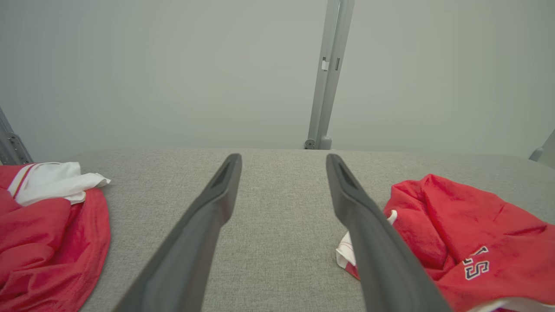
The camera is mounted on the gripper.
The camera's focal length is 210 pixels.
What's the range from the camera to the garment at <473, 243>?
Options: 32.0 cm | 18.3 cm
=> 18.3 cm
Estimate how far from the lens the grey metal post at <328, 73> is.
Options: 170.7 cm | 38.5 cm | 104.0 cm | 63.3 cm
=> 63.3 cm
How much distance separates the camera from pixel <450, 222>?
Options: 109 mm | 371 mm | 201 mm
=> 201 mm
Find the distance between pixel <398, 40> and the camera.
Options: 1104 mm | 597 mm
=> 597 mm
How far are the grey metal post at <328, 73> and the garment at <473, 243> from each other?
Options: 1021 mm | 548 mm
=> 548 mm
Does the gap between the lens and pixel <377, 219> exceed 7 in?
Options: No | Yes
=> No
